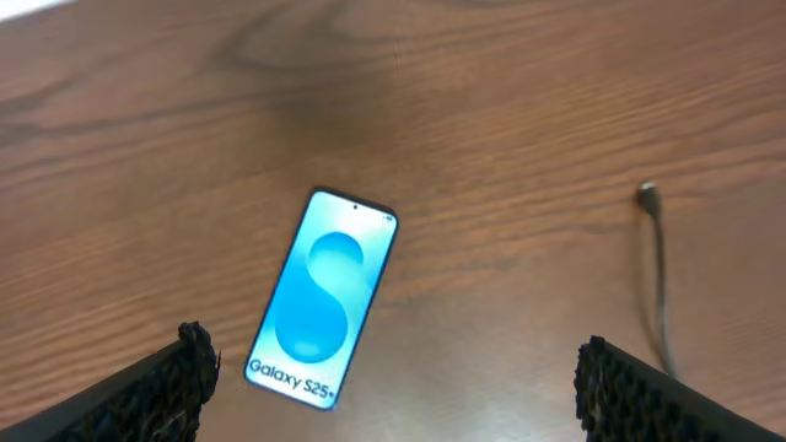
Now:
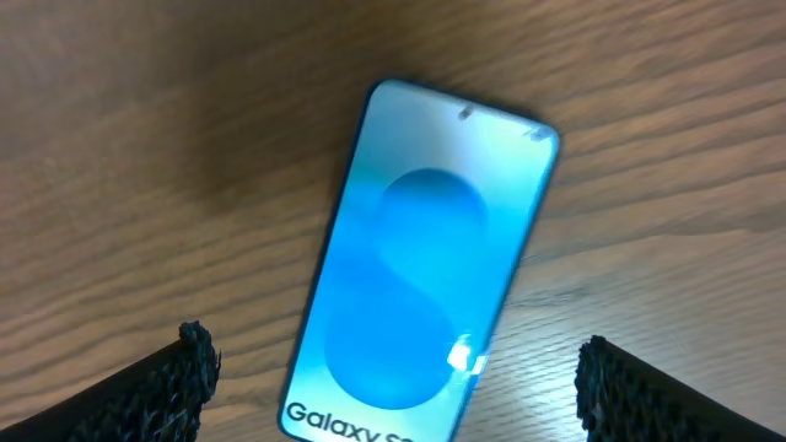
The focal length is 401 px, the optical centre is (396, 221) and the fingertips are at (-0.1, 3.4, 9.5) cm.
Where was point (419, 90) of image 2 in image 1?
[335, 195]
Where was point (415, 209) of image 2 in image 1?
[329, 251]
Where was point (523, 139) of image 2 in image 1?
[382, 219]
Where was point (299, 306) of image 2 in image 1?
[264, 304]
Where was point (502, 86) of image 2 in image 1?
[375, 196]
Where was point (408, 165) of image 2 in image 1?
[327, 230]
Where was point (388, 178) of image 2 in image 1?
[317, 236]
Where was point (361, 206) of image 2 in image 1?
[302, 250]
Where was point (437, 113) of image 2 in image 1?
[342, 206]
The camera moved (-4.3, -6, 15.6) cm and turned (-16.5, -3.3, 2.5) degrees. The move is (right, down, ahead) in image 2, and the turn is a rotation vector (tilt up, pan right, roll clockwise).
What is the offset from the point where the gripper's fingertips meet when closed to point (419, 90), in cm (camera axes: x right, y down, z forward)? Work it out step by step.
Same point in image 1: (335, 195)
Lens distortion: small
Corrected for the turn = (335, 195) rotated by (16.5, 3.3, -2.5) degrees = (352, 76)
Disparity in x = 352 - 419 = -67 px
Pixels from centre = 352 - 396 = -44 px
Depth = (focal length * move right - pixels from centre * move ahead) / disparity = (401 * (-4.3) - (-44) * 15.6) / (-67) = (-1724.3 - (-686.4)) / (-67) = -1037.9 / (-67) = 15.5 cm
Right of the camera = (x - centre x) * depth / focal length = (419 - 396) * 15.5 / 401 = 0.9 cm
Down from the camera = (y - centre y) * depth / focal length = (90 - 221) * 15.5 / 401 = -5.1 cm
Offset = (right, down, depth) - fingertips = (0.9, -5.1, 15.5) - (-0.1, 3.4, 9.5) = (1.0, -8.5, 6.0) cm
If I closed now, would that point be between the fingertips? no
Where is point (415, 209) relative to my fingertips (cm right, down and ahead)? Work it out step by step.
Same point in image 1: (329, 251)
Lens distortion: small
Corrected for the turn = (329, 251) rotated by (16.5, 3.3, -2.5) degrees = (350, 137)
Disparity in y = 137 - 209 = -72 px
Pixels from centre = 137 - 221 = -84 px
Depth = (focal length * move down - pixels from centre * move ahead) / disparity = (401 * (-6) - (-84) * 15.6) / (-72) = (-2406 - (-1310.4)) / (-72) = -1095.6 / (-72) = 15.2 cm
Right of the camera = (x - centre x) * depth / focal length = (415 - 396) * 15.2 / 401 = 0.7 cm
Down from the camera = (y - centre y) * depth / focal length = (209 - 221) * 15.2 / 401 = -0.5 cm
Offset = (right, down, depth) - fingertips = (0.7, -0.5, 15.2) - (-0.1, 3.4, 9.5) = (0.8, -3.9, 5.7) cm
If I closed now, would that point be between the fingertips? no
